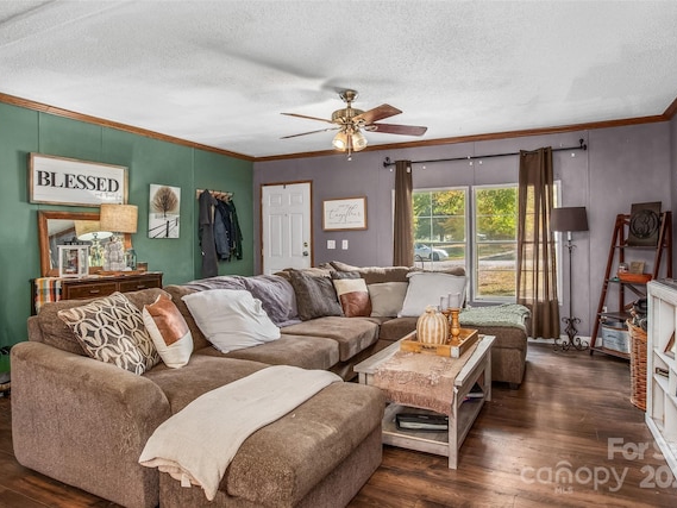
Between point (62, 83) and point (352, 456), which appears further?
point (62, 83)

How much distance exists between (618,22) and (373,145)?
3.52 m

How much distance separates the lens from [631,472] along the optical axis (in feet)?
7.30

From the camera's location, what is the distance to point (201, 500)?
1.74 meters

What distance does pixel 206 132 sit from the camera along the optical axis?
205 inches

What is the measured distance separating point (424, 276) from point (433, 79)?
1.80m

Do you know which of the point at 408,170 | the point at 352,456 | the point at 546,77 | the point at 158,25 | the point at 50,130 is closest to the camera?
the point at 352,456

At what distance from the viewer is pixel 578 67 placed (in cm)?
324

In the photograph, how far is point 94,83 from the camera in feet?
11.8

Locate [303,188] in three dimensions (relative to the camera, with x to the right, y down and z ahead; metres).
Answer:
(-0.50, -0.96, 6.48)

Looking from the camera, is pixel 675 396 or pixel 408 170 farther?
pixel 408 170

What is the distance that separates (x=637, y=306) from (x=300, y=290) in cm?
275

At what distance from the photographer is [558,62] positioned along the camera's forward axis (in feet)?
10.3

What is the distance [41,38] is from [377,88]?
93.1 inches

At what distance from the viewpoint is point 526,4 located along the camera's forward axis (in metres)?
2.38

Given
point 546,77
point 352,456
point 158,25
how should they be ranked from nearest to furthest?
point 352,456
point 158,25
point 546,77

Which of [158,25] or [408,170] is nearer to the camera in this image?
[158,25]

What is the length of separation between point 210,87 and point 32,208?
1.98 metres

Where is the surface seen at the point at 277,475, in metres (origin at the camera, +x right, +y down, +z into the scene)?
(-0.20, 0.75, 1.51)

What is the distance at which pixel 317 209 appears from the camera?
6413mm

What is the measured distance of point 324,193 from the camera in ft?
20.8

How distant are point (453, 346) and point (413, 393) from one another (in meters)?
0.47

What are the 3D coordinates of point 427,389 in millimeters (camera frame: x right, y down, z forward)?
(469, 711, 2307)
